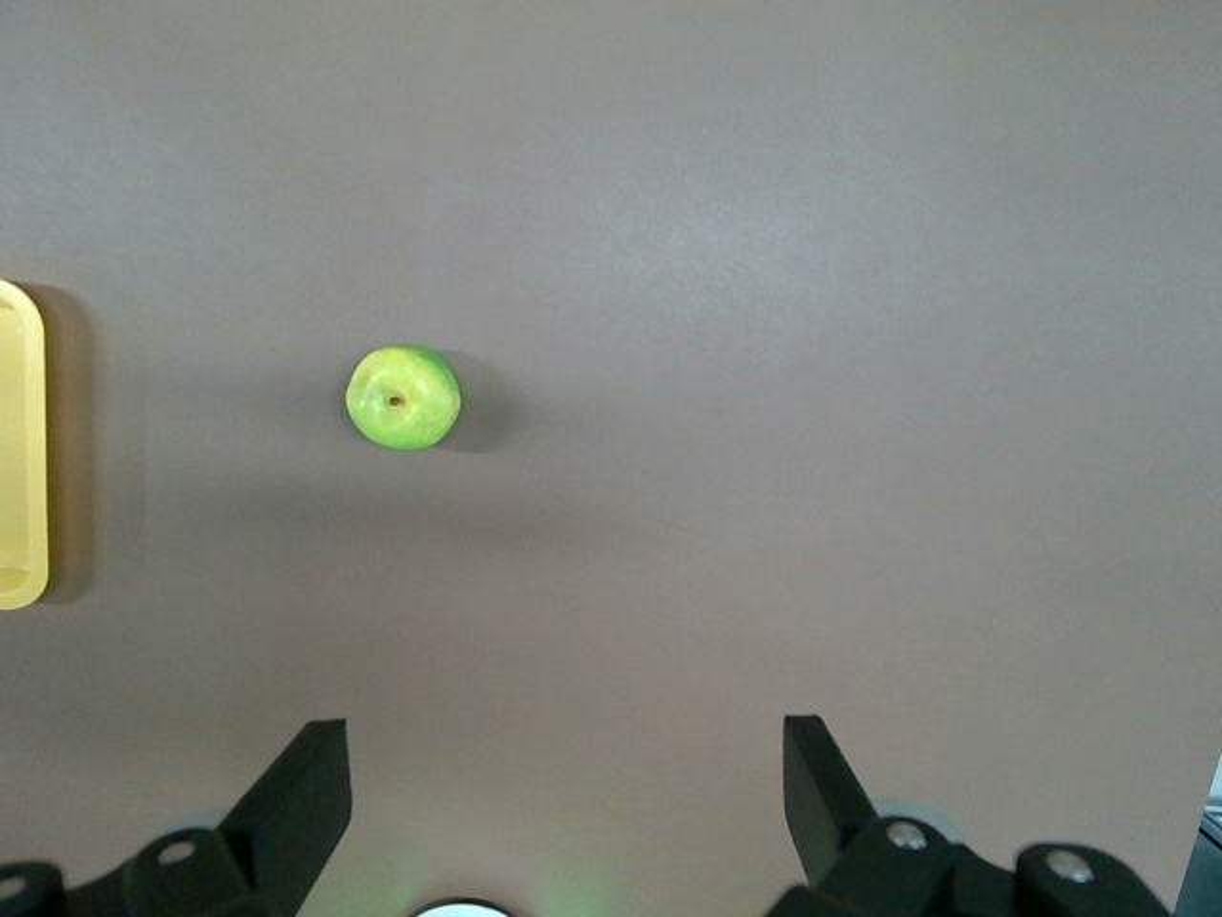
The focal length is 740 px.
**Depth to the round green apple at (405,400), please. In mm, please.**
531 mm

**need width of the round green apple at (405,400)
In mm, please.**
81 mm

